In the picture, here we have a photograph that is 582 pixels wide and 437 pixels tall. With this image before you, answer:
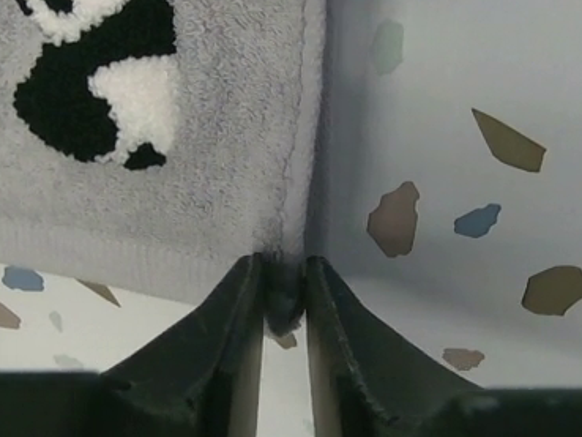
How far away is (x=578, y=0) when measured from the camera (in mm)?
112

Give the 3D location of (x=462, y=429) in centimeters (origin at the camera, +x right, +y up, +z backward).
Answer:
(0.9, -1.1, -3.3)

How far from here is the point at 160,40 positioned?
13.6cm

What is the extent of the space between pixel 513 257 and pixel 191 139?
7.9 cm

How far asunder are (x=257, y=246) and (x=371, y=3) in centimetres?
6.2

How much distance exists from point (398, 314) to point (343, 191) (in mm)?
37

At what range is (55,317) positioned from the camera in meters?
0.21

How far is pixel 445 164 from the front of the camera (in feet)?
0.45

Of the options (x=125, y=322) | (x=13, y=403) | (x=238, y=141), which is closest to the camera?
(x=13, y=403)

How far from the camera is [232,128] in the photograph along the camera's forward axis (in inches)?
5.51

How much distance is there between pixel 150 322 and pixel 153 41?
9.4cm

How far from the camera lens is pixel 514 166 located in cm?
13.2

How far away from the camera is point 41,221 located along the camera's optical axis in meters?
0.18

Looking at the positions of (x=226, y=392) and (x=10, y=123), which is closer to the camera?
(x=226, y=392)

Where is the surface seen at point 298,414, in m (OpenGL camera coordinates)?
(0.002, -0.060, -0.193)

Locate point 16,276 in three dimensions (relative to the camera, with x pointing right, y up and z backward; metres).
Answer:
(-0.093, -0.020, -0.209)

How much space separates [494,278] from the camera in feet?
0.48

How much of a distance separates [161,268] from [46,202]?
3.7 cm

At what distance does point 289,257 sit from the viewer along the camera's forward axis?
0.482 feet

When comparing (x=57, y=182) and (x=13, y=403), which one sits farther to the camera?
(x=57, y=182)

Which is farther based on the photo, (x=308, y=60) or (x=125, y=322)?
(x=125, y=322)

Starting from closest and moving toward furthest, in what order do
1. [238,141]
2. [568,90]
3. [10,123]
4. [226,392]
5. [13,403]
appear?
[13,403] → [226,392] → [568,90] → [238,141] → [10,123]

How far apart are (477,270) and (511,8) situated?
0.198 feet
